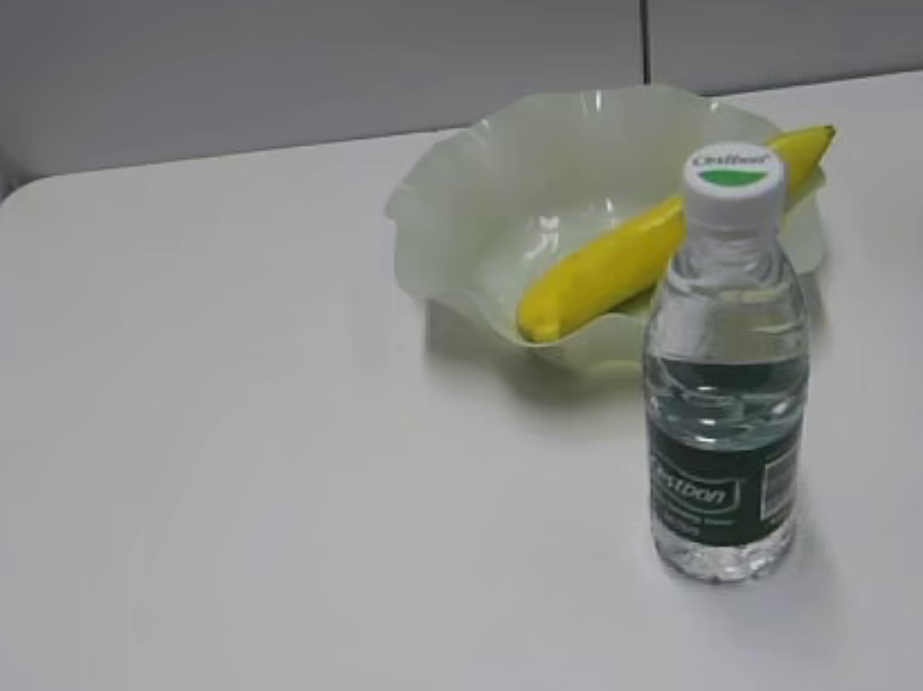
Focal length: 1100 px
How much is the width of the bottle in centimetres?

approximately 5.4 cm

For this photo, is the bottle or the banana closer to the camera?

the bottle

